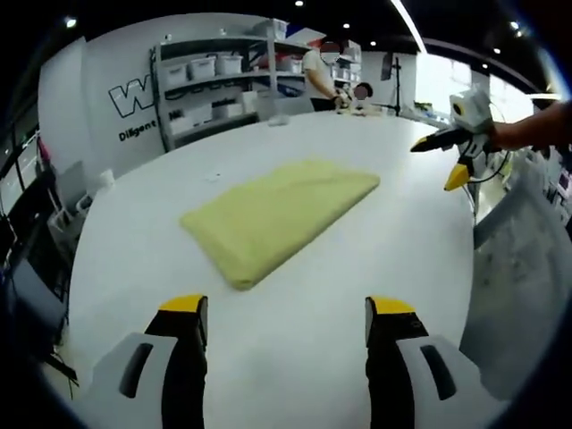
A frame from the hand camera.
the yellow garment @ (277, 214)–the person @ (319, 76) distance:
165.7 centimetres.
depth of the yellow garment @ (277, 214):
31.2 centimetres.
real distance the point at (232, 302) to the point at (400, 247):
23.6 centimetres.
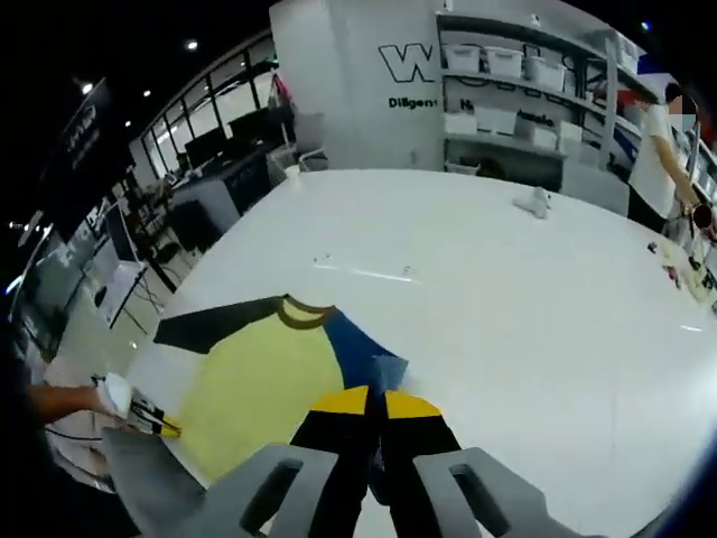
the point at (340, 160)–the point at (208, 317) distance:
254.1 centimetres.
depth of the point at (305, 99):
190.8 centimetres.
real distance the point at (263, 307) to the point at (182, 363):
26.8 centimetres.
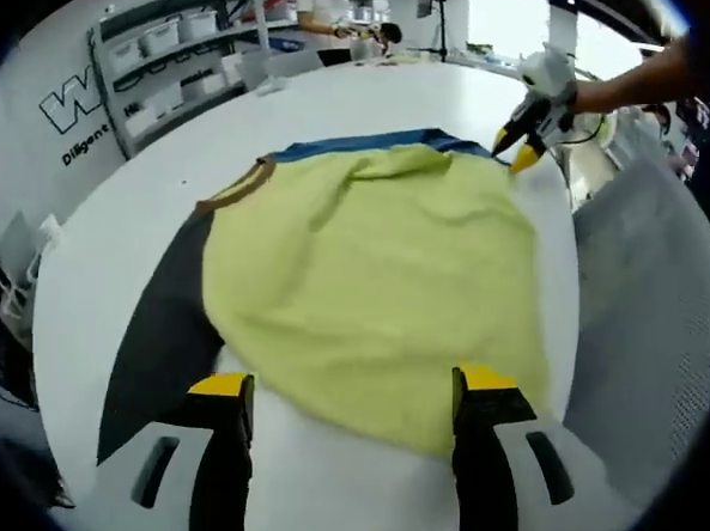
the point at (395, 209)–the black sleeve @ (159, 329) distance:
27.4 centimetres.
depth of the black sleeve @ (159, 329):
18.5 centimetres.
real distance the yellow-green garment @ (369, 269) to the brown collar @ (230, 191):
22.2 centimetres.
